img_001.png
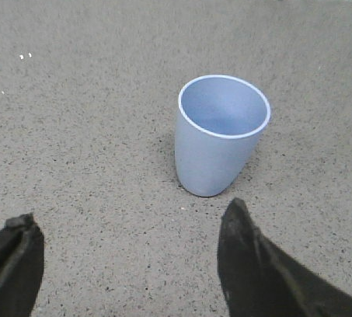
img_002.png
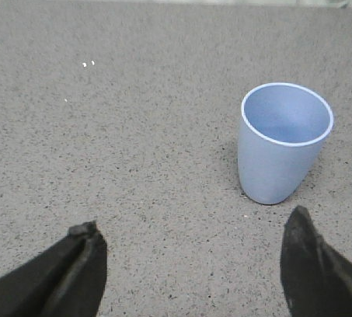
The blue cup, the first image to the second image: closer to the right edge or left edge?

right edge

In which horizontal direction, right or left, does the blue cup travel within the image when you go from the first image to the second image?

right

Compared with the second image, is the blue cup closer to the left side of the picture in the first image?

yes

